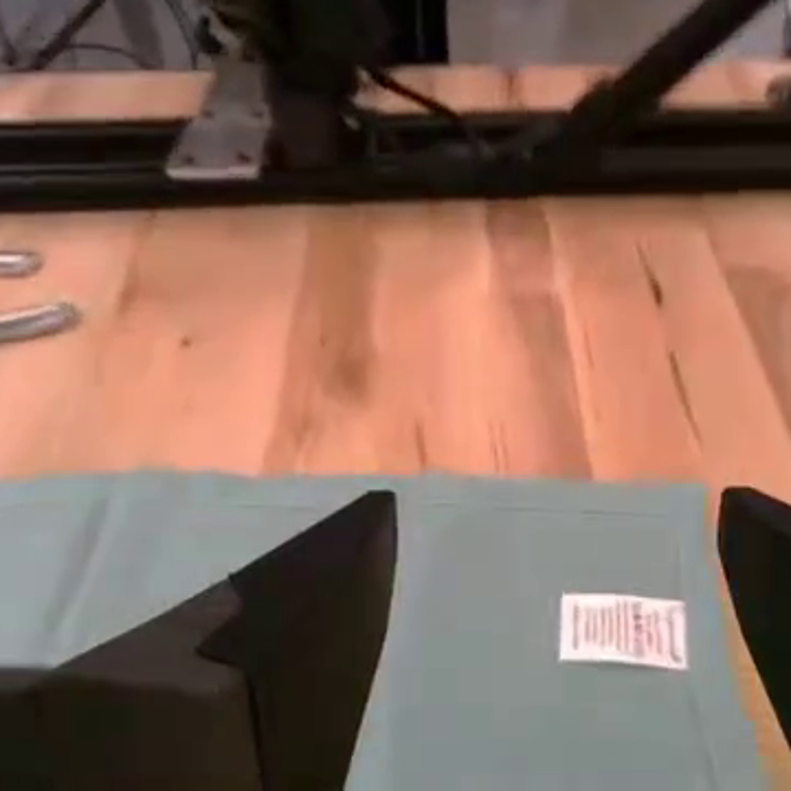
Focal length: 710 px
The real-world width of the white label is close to 2.3 centimeters.
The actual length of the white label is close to 4.3 centimeters.
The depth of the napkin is 25.7 centimeters.
